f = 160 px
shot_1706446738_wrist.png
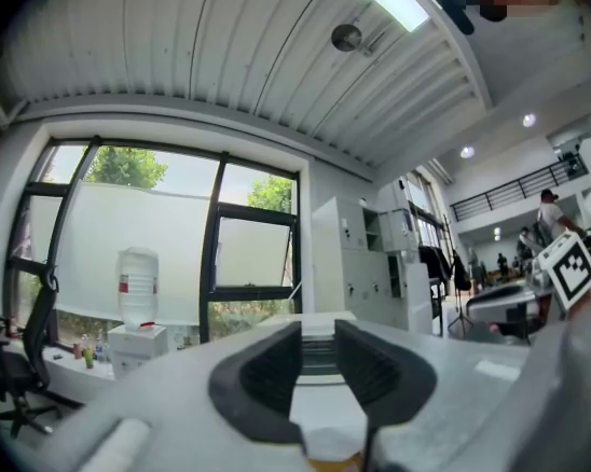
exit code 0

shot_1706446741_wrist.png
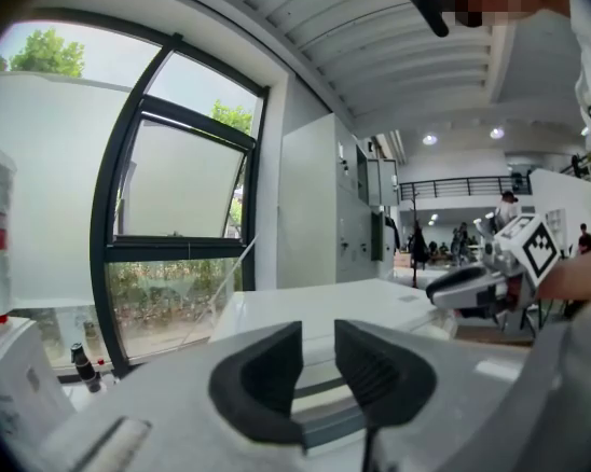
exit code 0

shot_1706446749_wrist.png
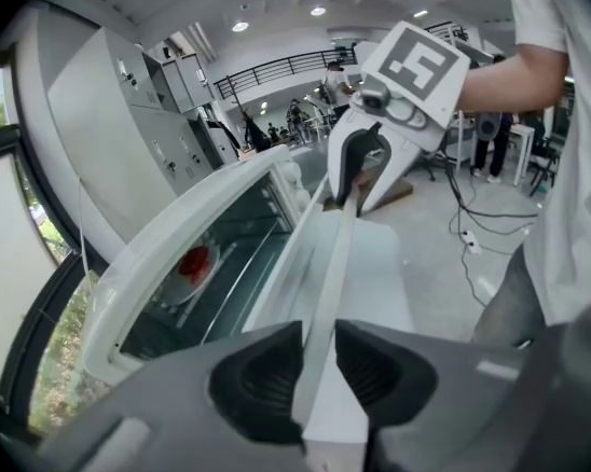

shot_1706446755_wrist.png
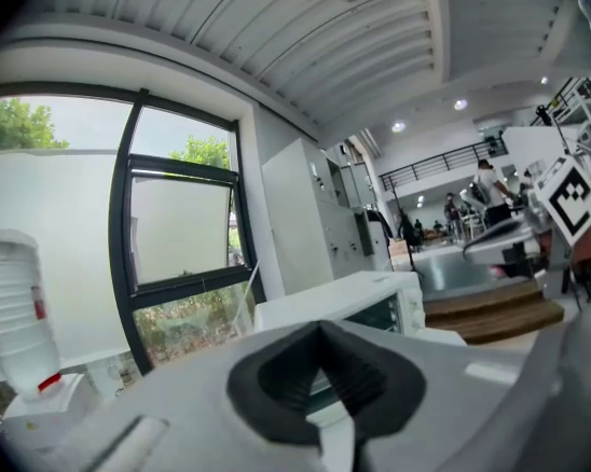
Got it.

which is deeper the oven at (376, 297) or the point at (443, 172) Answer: the point at (443, 172)
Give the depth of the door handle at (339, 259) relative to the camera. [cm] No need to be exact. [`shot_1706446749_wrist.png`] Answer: approximately 13 cm
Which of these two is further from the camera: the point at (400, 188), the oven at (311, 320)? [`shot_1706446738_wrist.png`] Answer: the point at (400, 188)
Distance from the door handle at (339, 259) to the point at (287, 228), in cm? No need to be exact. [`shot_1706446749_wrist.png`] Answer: approximately 25 cm
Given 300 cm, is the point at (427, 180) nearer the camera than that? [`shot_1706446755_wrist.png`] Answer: no
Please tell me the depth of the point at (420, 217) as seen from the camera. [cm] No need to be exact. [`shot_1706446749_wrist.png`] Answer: approximately 122 cm
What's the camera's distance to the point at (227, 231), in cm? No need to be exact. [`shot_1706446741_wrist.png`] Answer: approximately 128 cm
